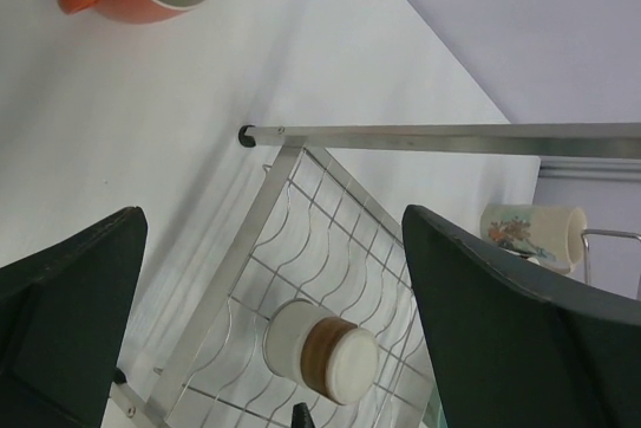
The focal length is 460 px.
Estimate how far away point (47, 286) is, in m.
0.087
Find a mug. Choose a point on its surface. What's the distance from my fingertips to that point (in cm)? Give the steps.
Where the fingertips would meet: at (272, 218), depth ≈ 14.9 cm
Mug: at (314, 348), depth ≈ 39.6 cm
Ahead = object depth − fingertip depth = 39.6 − 14.9 = 24.7 cm
Right of the fingertips ≈ 3.8 cm
Down from the fingertips ≈ 14.3 cm
Straight-line distance = √(ahead² + right² + down²) = √(24.7² + 3.8² + 14.3²) = 28.8 cm
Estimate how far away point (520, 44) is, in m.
0.672
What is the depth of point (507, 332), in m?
0.082
